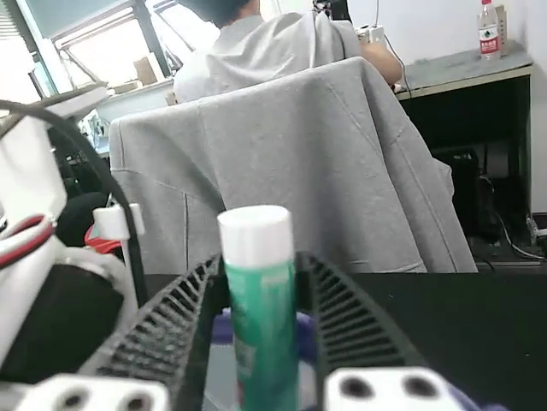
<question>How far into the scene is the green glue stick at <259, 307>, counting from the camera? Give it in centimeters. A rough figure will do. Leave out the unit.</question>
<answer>11</answer>
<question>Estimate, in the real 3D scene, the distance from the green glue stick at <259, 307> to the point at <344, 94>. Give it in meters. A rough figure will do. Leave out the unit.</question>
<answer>0.44</answer>
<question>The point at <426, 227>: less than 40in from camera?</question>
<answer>yes</answer>
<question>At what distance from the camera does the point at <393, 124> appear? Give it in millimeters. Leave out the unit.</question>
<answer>512</answer>
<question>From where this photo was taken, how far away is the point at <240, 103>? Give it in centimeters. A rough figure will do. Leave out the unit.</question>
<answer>53</answer>
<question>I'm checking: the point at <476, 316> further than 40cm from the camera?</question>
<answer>no</answer>
